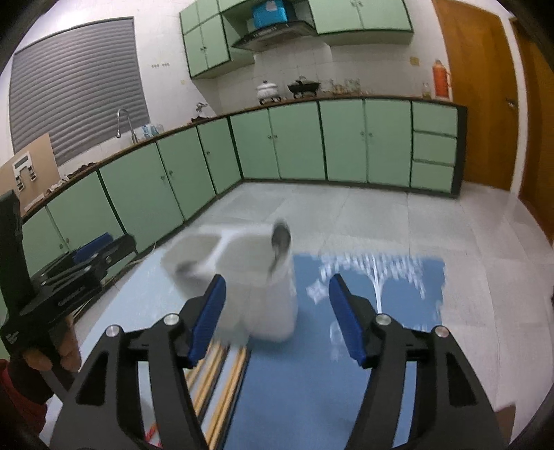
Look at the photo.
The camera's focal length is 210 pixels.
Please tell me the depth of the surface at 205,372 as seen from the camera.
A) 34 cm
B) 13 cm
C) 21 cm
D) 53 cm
C
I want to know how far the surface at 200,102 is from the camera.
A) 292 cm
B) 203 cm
B
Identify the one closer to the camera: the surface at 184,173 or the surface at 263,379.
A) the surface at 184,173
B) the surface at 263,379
B
